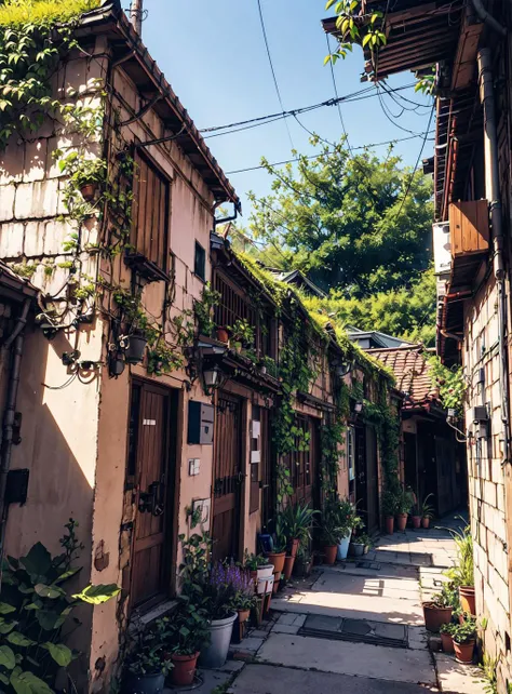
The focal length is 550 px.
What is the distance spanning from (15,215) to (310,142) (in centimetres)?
2600

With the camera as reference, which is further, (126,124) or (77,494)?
(126,124)

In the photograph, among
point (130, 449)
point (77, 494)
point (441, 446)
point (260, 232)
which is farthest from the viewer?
point (260, 232)

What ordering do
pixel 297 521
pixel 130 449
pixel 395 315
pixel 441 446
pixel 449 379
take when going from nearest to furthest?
pixel 130 449 → pixel 297 521 → pixel 449 379 → pixel 441 446 → pixel 395 315

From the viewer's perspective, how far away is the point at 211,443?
6566 mm

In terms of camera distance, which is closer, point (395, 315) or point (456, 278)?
point (456, 278)

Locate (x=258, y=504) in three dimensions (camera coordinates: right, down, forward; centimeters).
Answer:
(4, 237, 833)

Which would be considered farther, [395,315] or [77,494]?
[395,315]

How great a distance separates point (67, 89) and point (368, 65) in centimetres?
269

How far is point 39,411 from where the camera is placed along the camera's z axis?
177 inches

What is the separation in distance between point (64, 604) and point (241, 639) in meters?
2.70

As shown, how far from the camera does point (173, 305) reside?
19.4 feet

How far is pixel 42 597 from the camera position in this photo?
3998mm

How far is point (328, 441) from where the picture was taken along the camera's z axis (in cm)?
1159

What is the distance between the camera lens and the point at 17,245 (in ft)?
16.0

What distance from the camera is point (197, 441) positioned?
19.9 feet

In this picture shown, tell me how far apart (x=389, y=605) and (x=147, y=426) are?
15.2ft

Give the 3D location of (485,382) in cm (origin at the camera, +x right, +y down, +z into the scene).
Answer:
(227, 35, 548)

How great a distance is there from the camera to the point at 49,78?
5.04 metres

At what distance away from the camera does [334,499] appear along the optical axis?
37.1ft

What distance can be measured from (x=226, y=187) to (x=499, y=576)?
17.6 ft

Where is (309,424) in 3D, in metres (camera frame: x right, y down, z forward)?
(1.06, 1.54, 11.00)

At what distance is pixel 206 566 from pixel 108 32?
535 centimetres
